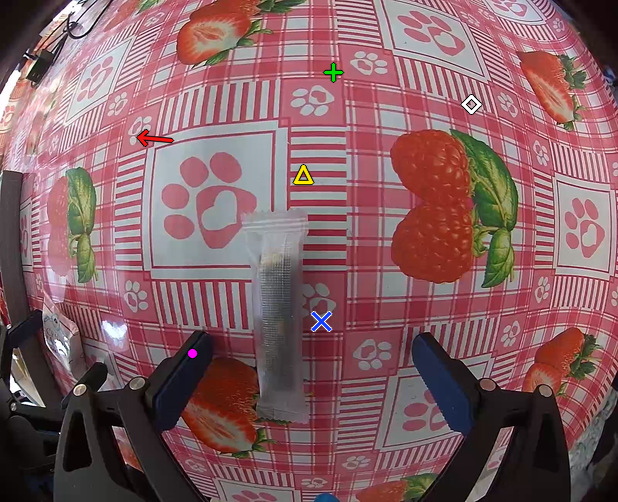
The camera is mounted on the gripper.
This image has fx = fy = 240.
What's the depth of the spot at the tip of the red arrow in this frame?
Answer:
around 11.7cm
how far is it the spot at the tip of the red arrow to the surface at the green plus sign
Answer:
around 13.7cm
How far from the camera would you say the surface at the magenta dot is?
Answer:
around 9.7cm
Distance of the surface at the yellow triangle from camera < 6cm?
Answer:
no
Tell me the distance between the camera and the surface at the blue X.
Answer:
around 14.0cm
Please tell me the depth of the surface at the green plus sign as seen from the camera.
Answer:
around 11.4cm
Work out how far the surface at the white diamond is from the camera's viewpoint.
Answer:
around 11.3cm
